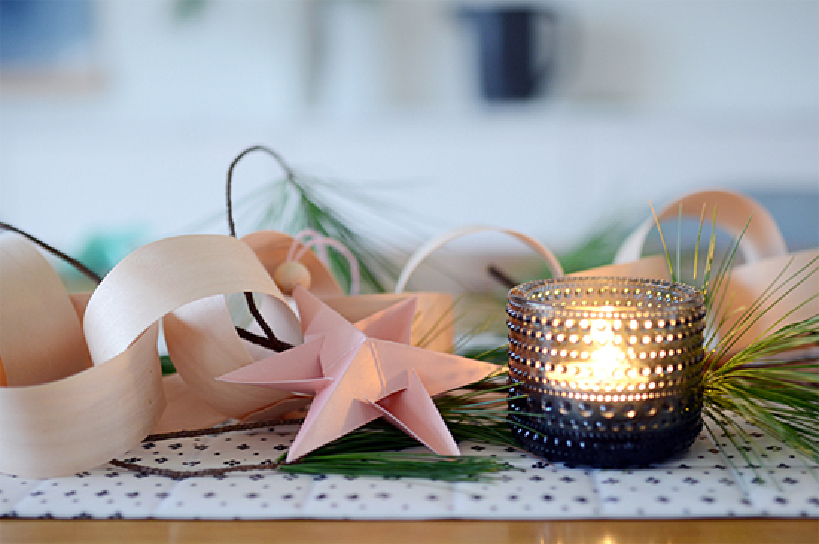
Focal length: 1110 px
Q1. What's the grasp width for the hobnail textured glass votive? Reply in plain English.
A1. The hobnail textured glass votive: about 7.2cm.

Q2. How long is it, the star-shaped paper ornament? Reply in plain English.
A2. Approximately 10.9cm.

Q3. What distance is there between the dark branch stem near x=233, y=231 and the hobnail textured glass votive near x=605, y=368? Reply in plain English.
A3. Roughly 17.5cm in a straight line.

